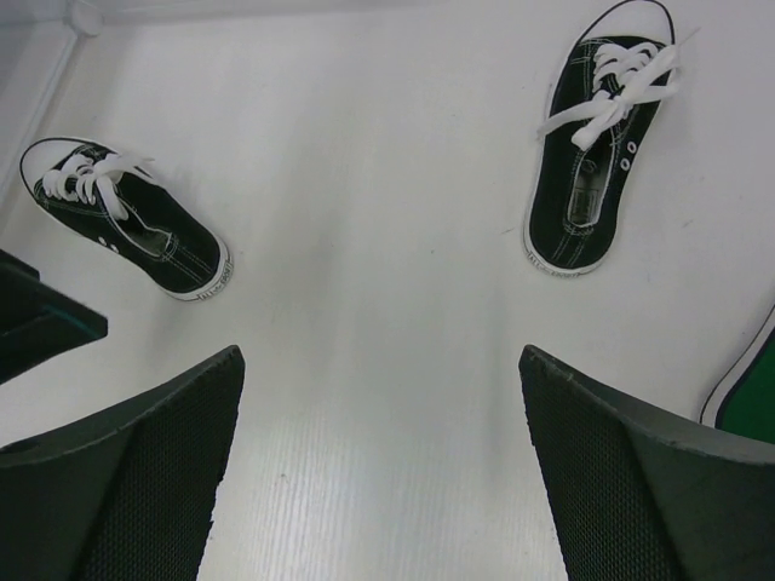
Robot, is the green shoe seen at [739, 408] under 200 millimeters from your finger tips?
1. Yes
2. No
2.
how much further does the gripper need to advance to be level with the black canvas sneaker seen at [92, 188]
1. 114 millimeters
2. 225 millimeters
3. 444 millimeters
2.
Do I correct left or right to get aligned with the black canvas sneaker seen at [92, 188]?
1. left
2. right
1.
